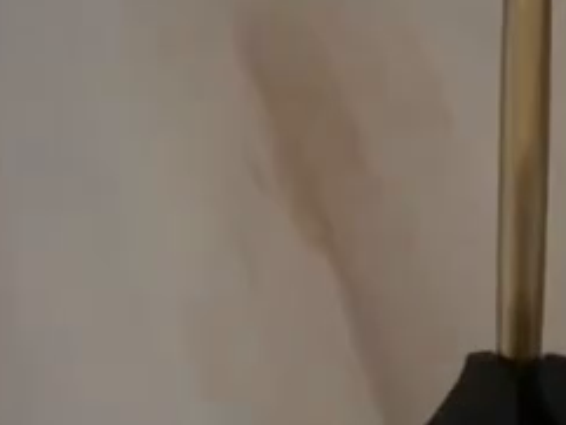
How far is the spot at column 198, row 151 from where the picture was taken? 217 mm
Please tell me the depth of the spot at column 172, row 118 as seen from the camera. 223 mm
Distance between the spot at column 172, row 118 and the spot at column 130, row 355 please 65 mm
